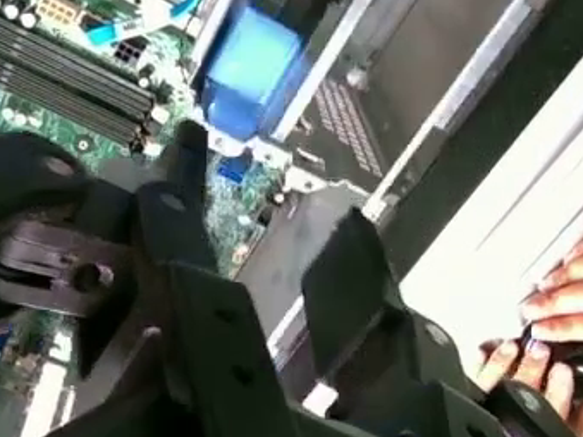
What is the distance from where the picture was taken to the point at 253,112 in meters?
0.24

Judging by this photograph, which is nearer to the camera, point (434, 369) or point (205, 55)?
point (434, 369)

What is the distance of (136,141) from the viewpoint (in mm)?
381

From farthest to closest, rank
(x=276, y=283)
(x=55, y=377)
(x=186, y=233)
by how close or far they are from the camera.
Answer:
(x=55, y=377), (x=276, y=283), (x=186, y=233)

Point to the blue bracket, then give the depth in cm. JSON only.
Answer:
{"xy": [251, 67], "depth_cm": 23.1}

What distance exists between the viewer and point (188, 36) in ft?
1.21

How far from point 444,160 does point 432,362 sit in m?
0.13

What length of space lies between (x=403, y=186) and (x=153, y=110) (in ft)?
0.56

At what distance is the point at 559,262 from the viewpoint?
477mm

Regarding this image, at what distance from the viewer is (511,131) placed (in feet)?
0.76

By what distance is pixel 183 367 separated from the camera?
0.263 ft

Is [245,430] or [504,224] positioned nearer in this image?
[245,430]

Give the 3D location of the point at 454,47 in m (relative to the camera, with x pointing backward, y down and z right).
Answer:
(-0.302, -0.073, 0.069)

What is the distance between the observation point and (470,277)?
0.48m

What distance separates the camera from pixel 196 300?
9.0 cm

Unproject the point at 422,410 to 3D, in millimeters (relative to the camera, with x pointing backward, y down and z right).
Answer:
(-101, 28, 19)

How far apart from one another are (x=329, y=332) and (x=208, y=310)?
0.05 meters

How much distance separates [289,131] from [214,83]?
0.105 feet
